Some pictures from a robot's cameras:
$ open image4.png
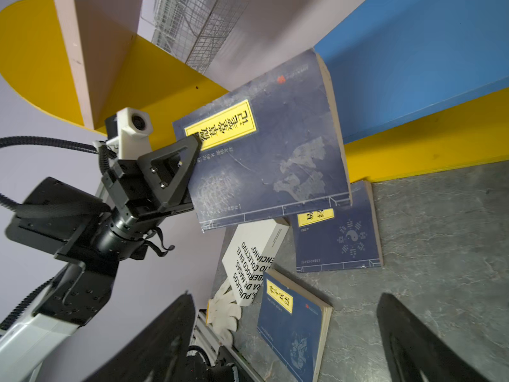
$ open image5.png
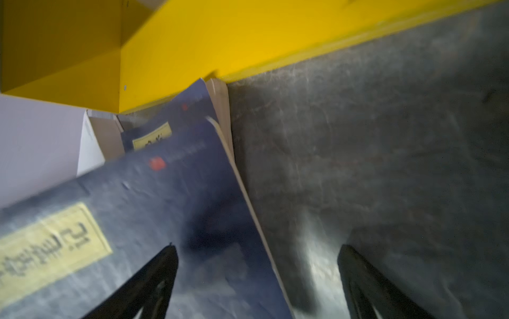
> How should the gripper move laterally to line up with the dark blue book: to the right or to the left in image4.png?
right
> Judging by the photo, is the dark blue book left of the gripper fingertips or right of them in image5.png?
left
